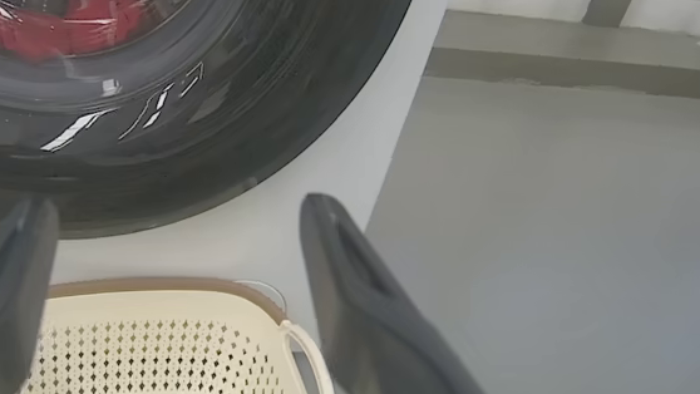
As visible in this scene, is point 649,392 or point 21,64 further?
point 649,392

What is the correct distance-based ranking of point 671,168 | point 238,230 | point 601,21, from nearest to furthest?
point 238,230, point 671,168, point 601,21

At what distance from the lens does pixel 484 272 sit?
0.949 meters

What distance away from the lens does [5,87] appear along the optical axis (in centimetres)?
41.8

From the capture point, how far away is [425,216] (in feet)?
3.370

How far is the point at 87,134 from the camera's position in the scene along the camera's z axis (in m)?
0.416

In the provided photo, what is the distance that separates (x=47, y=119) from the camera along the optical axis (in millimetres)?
414

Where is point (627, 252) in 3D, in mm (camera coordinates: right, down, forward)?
(415, 84, 1089)

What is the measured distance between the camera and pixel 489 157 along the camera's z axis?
1241mm

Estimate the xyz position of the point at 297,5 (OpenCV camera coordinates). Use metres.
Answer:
(-0.032, -0.124, 0.396)

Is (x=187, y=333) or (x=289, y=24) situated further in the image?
(x=187, y=333)

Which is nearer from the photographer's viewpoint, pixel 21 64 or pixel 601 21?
pixel 21 64

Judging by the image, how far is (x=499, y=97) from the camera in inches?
58.40

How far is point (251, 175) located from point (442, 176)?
28.51 inches

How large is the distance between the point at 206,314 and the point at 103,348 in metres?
0.106

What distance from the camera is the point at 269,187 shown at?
0.531 meters

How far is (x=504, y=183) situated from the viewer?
1.167 m

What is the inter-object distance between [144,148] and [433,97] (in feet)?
3.440

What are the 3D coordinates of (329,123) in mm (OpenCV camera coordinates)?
(-14, -51, 443)

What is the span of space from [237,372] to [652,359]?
558 mm

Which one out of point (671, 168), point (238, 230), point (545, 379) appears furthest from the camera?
point (671, 168)

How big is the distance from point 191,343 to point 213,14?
1.086ft

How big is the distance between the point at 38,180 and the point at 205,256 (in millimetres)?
188
